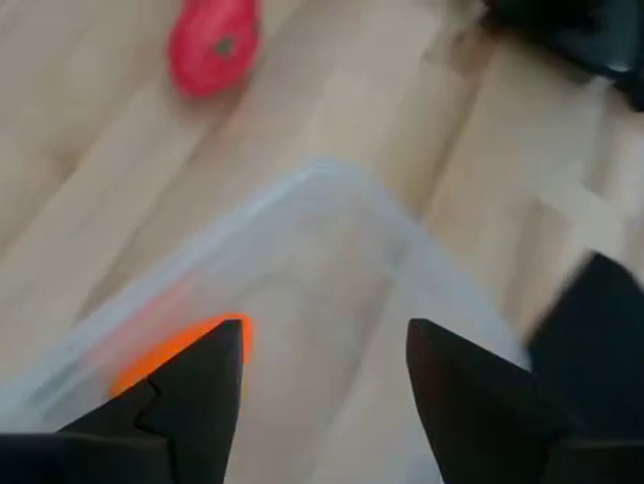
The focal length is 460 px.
how far from the tupperware at x=307, y=270 are the gripper tips right now
A rough figure will do. Say it as you would aloud.
One hundred forty-seven millimetres.
